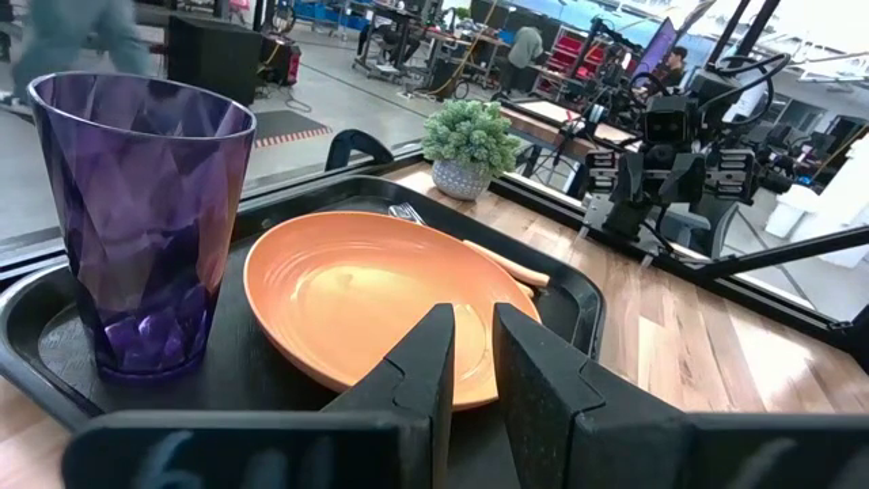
Panning a tight window horizontally from the cup toward the tan handle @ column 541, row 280: is that a pan to the left or right? -> right
To narrow the gap between the tan handle and the cup by nudging only the cup, which side of the cup do you touch, left or right, in the camera's view? -> left
Which side of the photo, top or bottom, should a crop start from so that the cup disappears before the tan handle? -> top
Turn the image a quarter turn anticlockwise: which of the cup or the tan handle is then nearer the left-hand edge? -> the cup
Suppose you list the objects from nearest to farthest relative to the camera. Is the cup listed later than the tan handle? -> no
